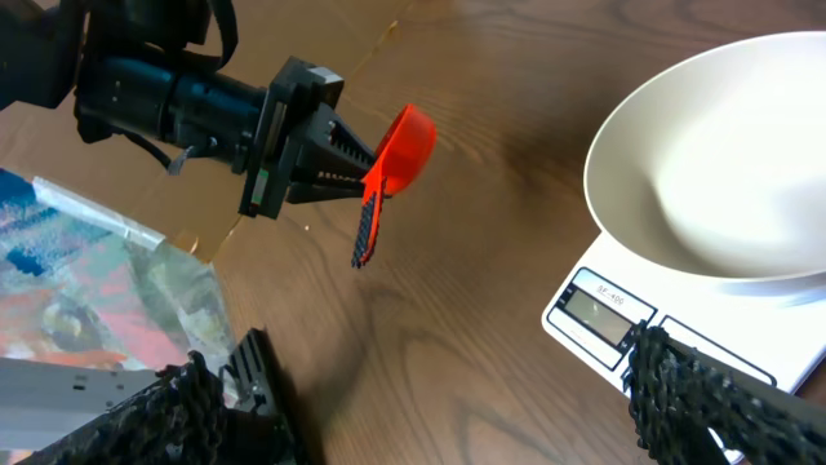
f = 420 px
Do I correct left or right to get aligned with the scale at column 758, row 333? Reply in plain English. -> The answer is right.
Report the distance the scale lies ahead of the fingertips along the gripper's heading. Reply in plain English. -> Approximately 134 mm.
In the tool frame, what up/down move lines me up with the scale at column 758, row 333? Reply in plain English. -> It's 91 mm down.
